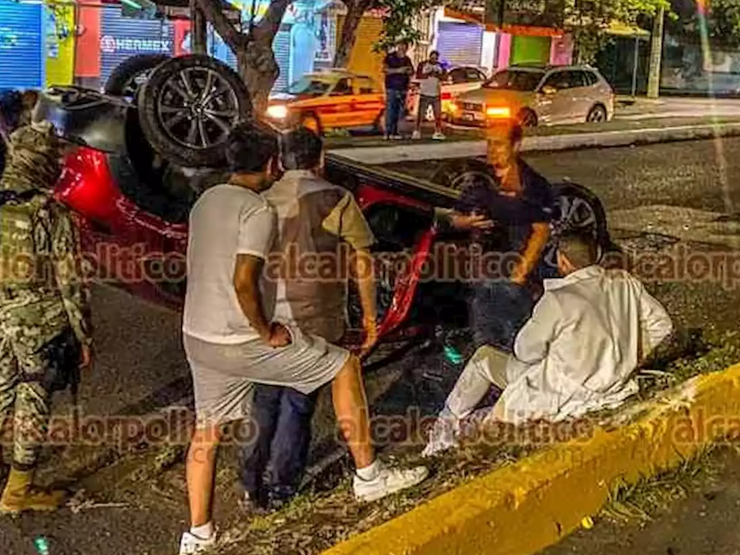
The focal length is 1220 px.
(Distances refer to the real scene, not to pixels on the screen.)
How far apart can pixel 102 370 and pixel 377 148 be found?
1282cm

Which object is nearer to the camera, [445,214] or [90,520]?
[90,520]

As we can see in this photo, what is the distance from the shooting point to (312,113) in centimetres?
718

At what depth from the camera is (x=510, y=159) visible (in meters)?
6.25

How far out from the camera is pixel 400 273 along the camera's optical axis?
6776 mm

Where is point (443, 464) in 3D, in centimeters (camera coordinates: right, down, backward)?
(28, 72, -473)

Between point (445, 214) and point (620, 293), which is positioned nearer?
point (620, 293)

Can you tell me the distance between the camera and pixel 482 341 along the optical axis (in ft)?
20.9

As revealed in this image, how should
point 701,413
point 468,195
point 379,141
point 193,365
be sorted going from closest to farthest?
point 193,365 < point 701,413 < point 468,195 < point 379,141

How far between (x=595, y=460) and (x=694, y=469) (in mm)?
721

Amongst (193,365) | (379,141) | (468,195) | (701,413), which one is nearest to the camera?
(193,365)

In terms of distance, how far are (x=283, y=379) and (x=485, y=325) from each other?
213 cm

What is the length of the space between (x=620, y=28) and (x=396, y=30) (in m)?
17.3

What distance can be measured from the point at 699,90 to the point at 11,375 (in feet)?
152

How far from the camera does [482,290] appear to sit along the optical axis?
21.1ft

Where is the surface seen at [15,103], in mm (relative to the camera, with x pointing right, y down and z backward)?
(-1909, -935, -6569)

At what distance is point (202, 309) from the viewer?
172 inches

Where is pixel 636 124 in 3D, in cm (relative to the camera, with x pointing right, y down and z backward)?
(589, -338, -2712)

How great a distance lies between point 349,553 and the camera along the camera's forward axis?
373 cm

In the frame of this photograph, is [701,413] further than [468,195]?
No

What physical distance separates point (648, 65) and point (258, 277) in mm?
42842

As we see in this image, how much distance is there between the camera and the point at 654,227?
499 inches

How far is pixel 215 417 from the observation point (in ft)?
14.7
